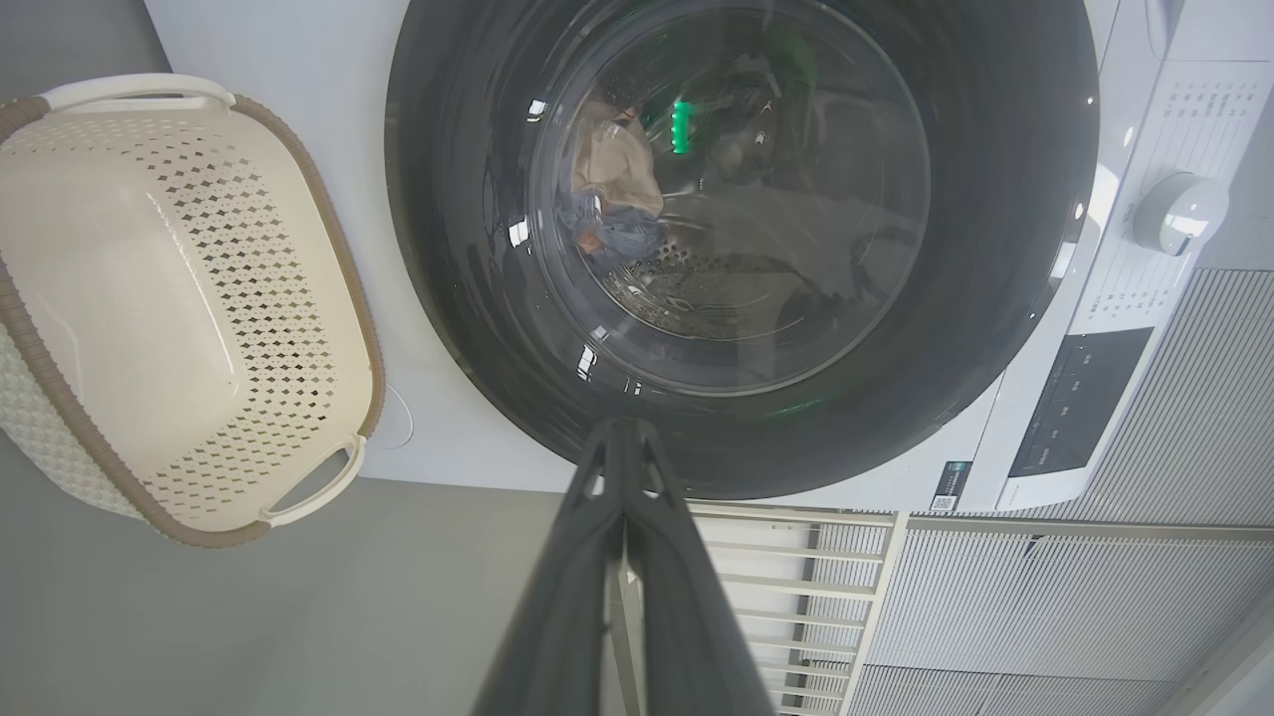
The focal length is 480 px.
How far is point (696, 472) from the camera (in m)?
0.407
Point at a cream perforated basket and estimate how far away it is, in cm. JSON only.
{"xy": [328, 240], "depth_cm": 40.1}
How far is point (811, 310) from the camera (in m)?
0.374
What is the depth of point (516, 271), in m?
0.374
